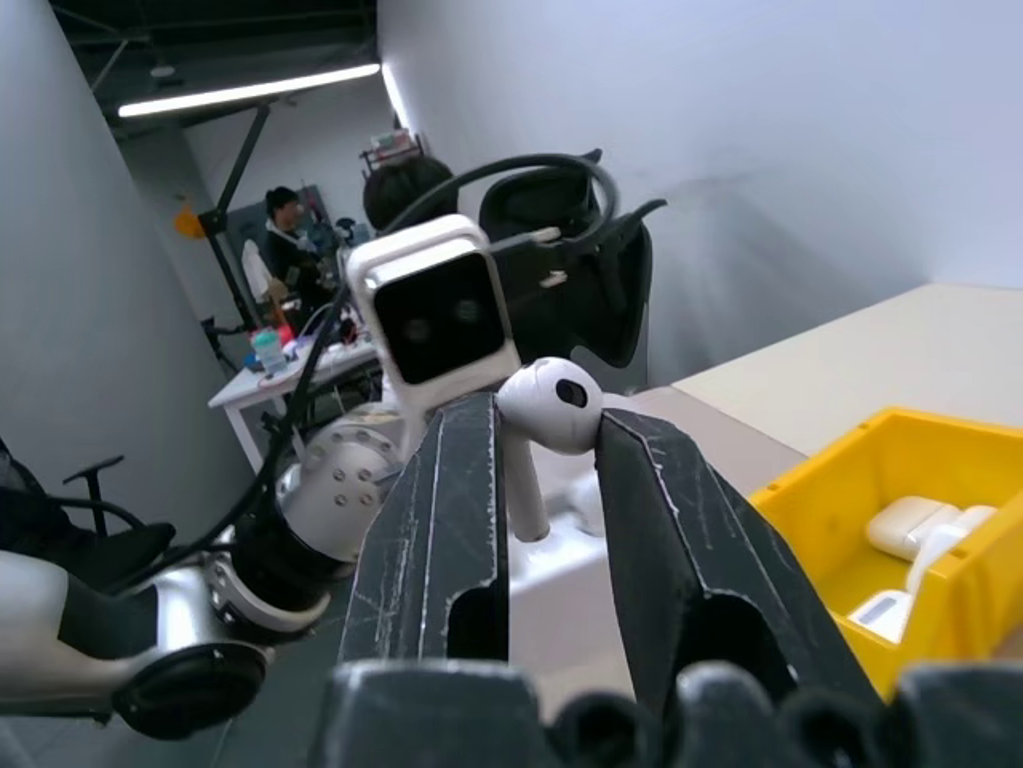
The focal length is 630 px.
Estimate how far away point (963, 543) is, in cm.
27.9
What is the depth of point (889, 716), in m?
0.05
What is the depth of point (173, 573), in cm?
31.4
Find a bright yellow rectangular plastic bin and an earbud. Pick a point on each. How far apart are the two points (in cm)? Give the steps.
Bright yellow rectangular plastic bin: at (900, 455), depth ~ 39.7 cm
Earbud: at (552, 400), depth ~ 9.9 cm
Gap across the image ~ 24.9 cm
Depth gap = 39.7 - 9.9 = 29.8 cm
Distance = sqrt(gap across the image**2 + depth gap**2) = sqrt(24.9**2 + 29.8**2) = 38.8 cm
